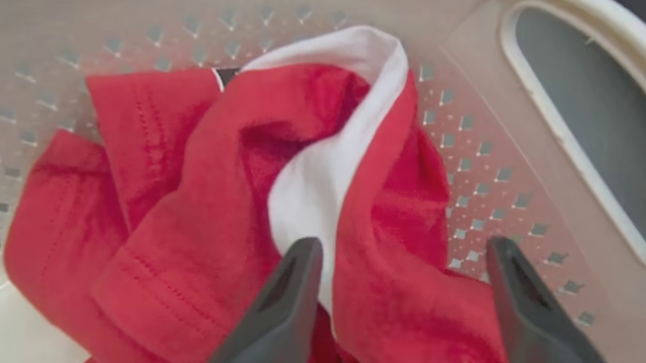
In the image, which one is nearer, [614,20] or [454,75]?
[614,20]

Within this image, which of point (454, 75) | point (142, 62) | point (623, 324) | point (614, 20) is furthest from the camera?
point (142, 62)

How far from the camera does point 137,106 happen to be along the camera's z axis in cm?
16.7

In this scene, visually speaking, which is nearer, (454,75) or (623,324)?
(623,324)

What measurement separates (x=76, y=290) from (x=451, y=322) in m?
0.131

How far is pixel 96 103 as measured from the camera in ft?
0.550

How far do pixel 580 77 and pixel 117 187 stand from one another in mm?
327

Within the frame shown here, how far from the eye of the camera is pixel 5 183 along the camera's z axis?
0.630 feet

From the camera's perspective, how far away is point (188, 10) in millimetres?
161

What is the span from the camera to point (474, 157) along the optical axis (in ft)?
0.519

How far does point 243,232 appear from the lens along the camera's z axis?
0.146 metres

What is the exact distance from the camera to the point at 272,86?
150 mm

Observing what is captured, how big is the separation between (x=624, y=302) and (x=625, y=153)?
0.793 ft

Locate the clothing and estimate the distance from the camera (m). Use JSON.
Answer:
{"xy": [222, 240], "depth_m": 0.148}

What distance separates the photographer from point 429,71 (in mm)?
158

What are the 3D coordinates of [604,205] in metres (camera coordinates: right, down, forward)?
(0.087, 0.007, 0.123)

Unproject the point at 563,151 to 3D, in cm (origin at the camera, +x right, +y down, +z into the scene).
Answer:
(7.6, -1.0, 12.9)

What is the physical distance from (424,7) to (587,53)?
263mm
